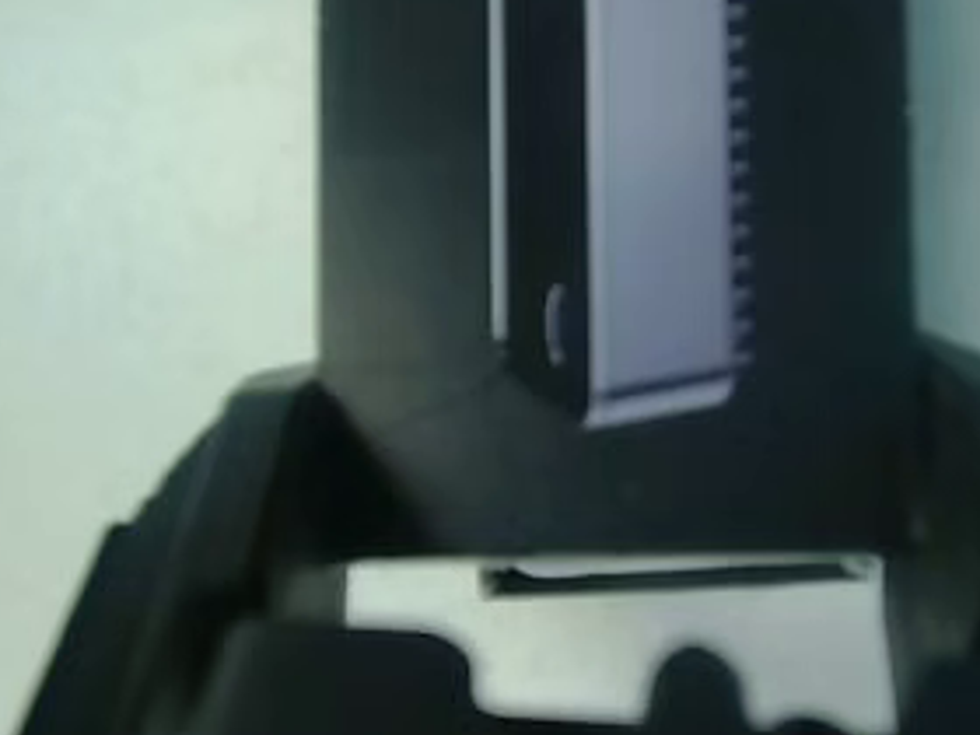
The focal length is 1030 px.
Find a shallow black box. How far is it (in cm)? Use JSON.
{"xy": [621, 232], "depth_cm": 10.0}
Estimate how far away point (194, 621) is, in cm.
7.5
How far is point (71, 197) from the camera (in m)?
0.158
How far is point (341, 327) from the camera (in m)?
0.104
